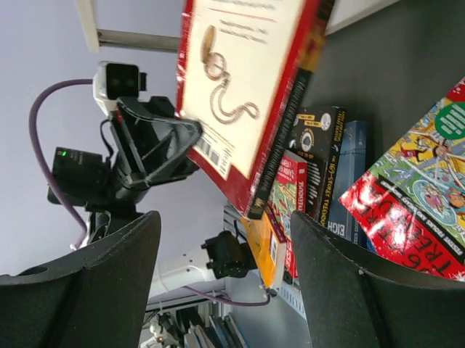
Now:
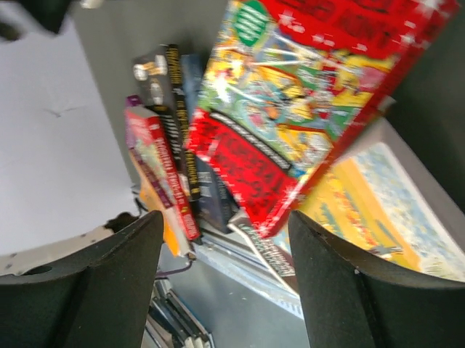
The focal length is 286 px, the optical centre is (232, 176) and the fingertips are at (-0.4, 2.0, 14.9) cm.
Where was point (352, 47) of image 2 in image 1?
out of view
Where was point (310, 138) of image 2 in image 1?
out of view
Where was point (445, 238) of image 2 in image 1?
out of view
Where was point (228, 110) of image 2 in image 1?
[401, 184]
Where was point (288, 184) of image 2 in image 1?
[461, 271]
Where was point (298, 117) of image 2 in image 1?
out of view
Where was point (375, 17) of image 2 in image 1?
out of view
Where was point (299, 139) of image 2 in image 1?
out of view
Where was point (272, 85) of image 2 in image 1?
[462, 176]
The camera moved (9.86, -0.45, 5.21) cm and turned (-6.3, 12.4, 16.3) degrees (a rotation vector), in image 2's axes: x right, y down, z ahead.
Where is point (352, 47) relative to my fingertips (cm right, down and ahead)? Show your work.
Same point in image 1: out of view, so can't triangulate
Estimated depth: about 16.2 cm
Right of the camera: about 6.9 cm
Down from the camera: about -7.5 cm
From the fingertips = (right, down, depth) - fingertips = (6.9, -7.5, 16.2) - (-0.4, 2.0, 14.9) = (7.3, -9.5, 1.3) cm
If I closed now, would that point be between the fingertips? no
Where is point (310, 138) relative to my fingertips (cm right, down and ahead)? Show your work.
Same point in image 1: out of view, so can't triangulate
Estimated depth: about 19.5 cm
Right of the camera = (x - centre x) * depth / focal length = (310 - 232) * 19.5 / 286 = 5.3 cm
Down from the camera = (y - centre y) * depth / focal length = (138 - 176) * 19.5 / 286 = -2.6 cm
From the fingertips = (right, down, depth) - fingertips = (5.3, -2.6, 19.5) - (-0.4, 2.0, 14.9) = (5.7, -4.6, 4.6) cm
If I closed now, would that point be between the fingertips? no
